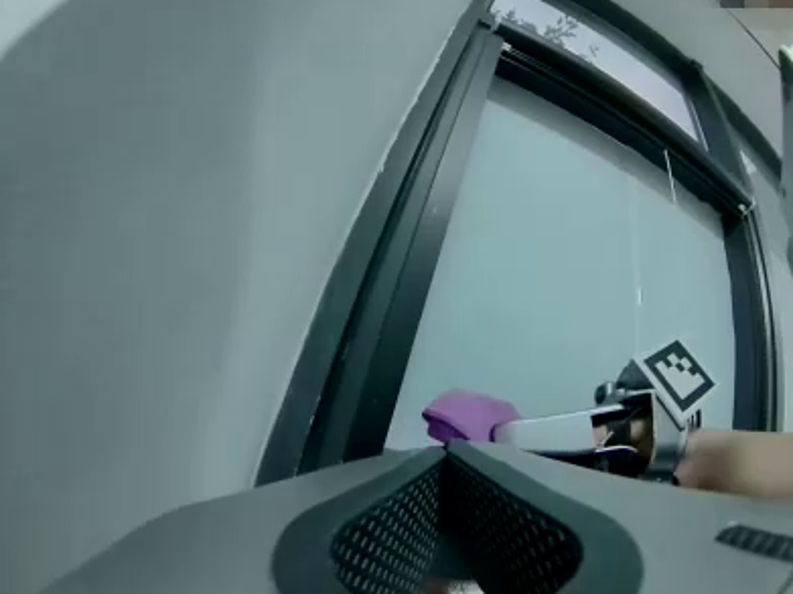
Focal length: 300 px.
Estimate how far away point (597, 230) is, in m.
0.525
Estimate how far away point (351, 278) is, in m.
0.279
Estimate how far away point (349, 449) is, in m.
0.257
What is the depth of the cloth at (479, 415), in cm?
26.2
